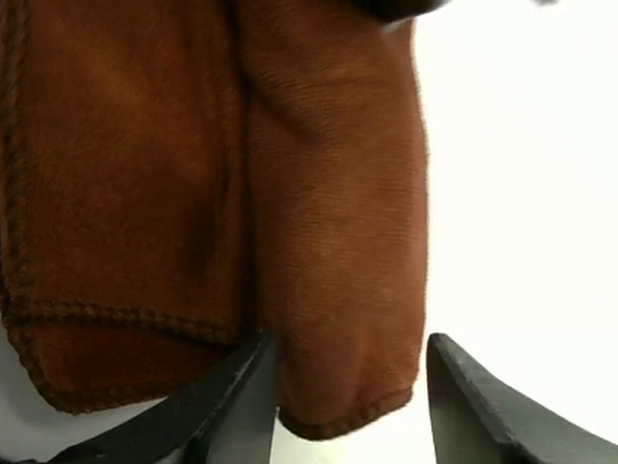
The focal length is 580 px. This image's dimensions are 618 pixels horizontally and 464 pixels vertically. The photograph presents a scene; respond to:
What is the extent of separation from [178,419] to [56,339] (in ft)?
0.20

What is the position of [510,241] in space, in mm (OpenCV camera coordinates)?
(104, 5, 288)

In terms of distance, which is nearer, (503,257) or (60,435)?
(60,435)

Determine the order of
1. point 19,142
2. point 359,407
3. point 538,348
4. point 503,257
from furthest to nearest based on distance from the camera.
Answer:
1. point 538,348
2. point 503,257
3. point 359,407
4. point 19,142

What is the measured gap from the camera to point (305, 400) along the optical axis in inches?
5.94

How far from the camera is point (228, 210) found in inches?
6.56

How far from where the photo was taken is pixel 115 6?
0.15 meters

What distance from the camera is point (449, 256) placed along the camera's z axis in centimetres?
25.8

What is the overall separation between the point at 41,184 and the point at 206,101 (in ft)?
0.17

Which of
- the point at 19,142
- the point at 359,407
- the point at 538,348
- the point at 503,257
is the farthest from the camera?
the point at 538,348

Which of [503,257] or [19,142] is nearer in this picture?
[19,142]

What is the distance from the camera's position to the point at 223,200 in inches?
6.59

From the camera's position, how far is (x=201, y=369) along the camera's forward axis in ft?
0.55

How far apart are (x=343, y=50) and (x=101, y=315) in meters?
0.09

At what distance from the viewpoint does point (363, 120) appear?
154 millimetres

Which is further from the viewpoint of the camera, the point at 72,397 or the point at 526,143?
the point at 526,143

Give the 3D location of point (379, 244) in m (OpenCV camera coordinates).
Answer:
(0.019, 0.003, 0.155)

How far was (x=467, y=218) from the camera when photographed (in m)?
0.27

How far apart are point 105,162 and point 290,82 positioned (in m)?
0.05

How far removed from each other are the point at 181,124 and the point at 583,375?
297 mm

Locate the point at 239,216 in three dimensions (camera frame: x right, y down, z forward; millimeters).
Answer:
(-20, -4, 168)

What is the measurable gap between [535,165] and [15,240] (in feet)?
0.84

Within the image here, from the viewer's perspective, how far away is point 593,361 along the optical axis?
1.140 ft
